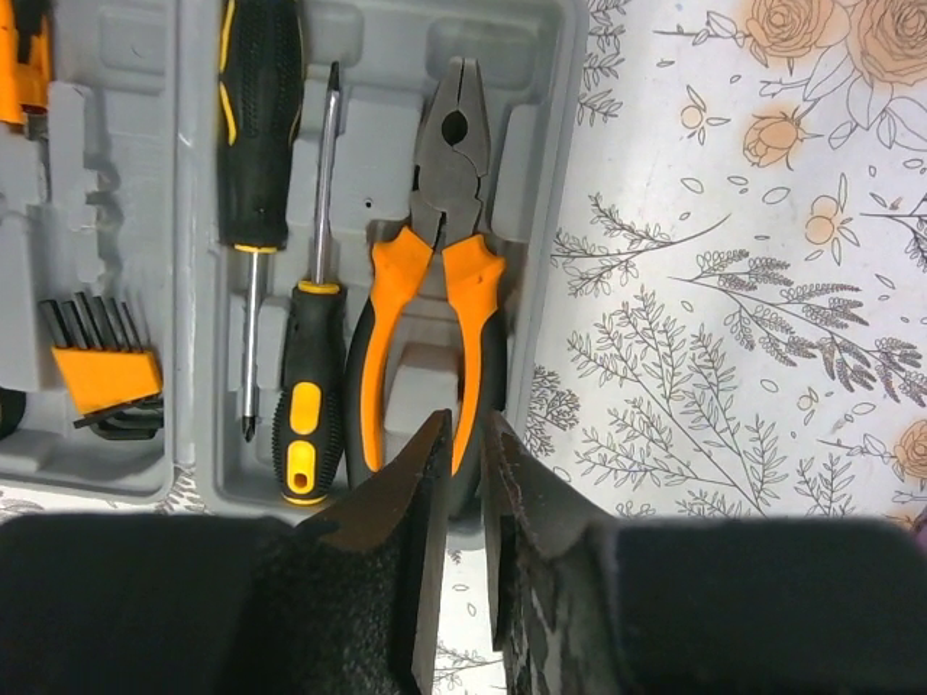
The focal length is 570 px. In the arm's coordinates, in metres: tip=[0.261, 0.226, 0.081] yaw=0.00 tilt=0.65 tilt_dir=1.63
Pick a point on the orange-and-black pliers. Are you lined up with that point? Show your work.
Orange-and-black pliers: at (452, 145)
Going straight down, the gripper lands at: (474, 374)
Error right in the picture ~ -0.007 m
Error up in the picture ~ 0.077 m
Picture right, in the arm's axes = (cos(yaw), sin(yaw)) = (cos(0.00), sin(0.00)) = (1.000, 0.000)
Picture up, in the arm's axes = (-sin(yaw), cos(yaw)) = (0.000, 1.000)
Move = error right * picture right + error up * picture up = -0.007 * (1.000, 0.000) + 0.077 * (0.000, 1.000) = (-0.007, 0.077) m
Goal = tip + move = (0.261, 0.226) + (-0.007, 0.077) = (0.254, 0.303) m
Distance to move = sqrt((-0.007)**2 + 0.077**2) = 0.077 m
Lined up (within 0.02 m)? 0.077 >= 0.02, so no
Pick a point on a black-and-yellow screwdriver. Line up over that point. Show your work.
Black-and-yellow screwdriver: at (262, 65)
Going straight down, the gripper lands at: (474, 374)
Error right in the picture ~ -0.066 m
Error up in the picture ~ 0.100 m
Picture right, in the arm's axes = (cos(yaw), sin(yaw)) = (cos(0.00), sin(0.00)) = (1.000, 0.000)
Picture up, in the arm's axes = (-sin(yaw), cos(yaw)) = (0.000, 1.000)
Move = error right * picture right + error up * picture up = -0.066 * (1.000, 0.000) + 0.100 * (0.000, 1.000) = (-0.066, 0.100) m
Goal = tip + move = (0.261, 0.226) + (-0.066, 0.100) = (0.195, 0.326) m
Distance to move = sqrt((-0.066)**2 + 0.100**2) = 0.120 m
Lined up before moving (within 0.02 m)? 0.120 >= 0.02, so no
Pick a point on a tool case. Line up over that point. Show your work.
Tool case: at (107, 203)
Going straight down, the gripper lands at: (474, 374)
Error right in the picture ~ -0.133 m
Error up in the picture ~ 0.059 m
Picture right, in the arm's axes = (cos(yaw), sin(yaw)) = (cos(0.00), sin(0.00)) = (1.000, 0.000)
Picture up, in the arm's axes = (-sin(yaw), cos(yaw)) = (0.000, 1.000)
Move = error right * picture right + error up * picture up = -0.133 * (1.000, 0.000) + 0.059 * (0.000, 1.000) = (-0.133, 0.059) m
Goal = tip + move = (0.261, 0.226) + (-0.133, 0.059) = (0.128, 0.285) m
Distance to move = sqrt((-0.133)**2 + 0.059**2) = 0.145 m
Lined up before moving (within 0.02 m)? 0.145 >= 0.02, so no
